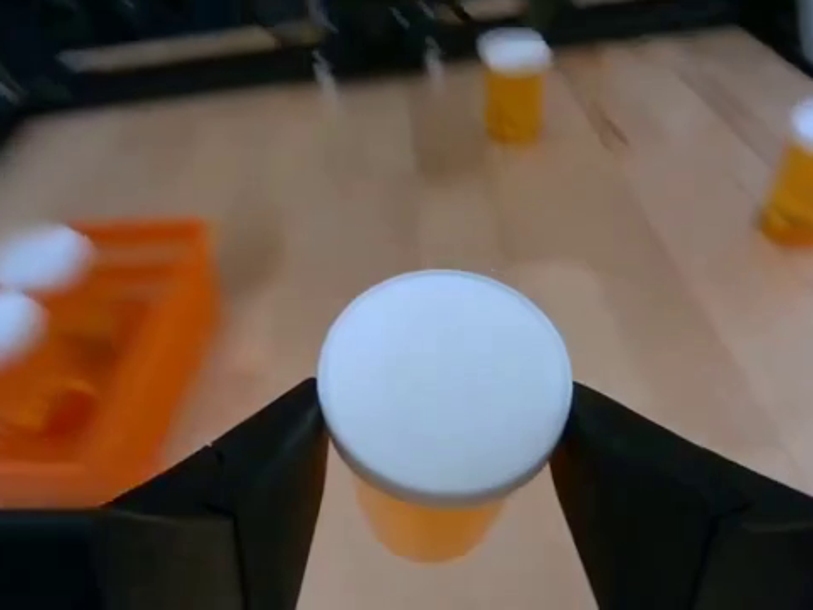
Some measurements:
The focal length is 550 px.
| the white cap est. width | 4.6 centimeters |
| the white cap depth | 10.0 centimeters |
